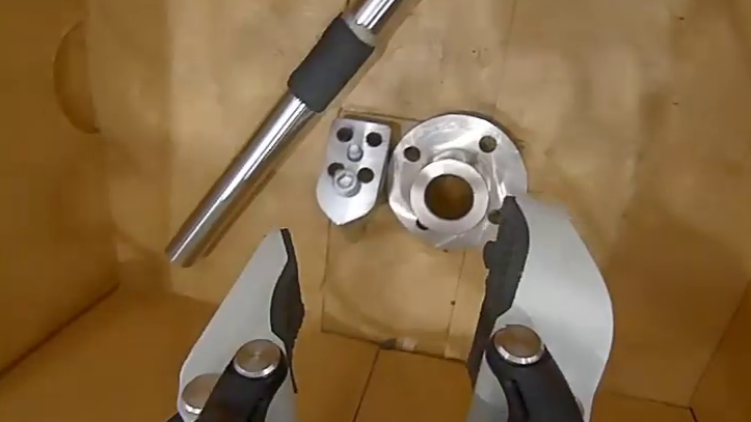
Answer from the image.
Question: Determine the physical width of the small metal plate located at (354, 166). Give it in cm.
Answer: 2.4cm

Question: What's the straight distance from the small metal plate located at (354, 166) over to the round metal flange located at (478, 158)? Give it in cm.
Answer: 4.7cm

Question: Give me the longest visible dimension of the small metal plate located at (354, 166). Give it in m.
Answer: 0.043m

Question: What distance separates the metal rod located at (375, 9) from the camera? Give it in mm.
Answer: 173mm

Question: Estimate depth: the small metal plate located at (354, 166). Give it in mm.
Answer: 193mm

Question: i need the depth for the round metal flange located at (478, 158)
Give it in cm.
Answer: 18.7cm

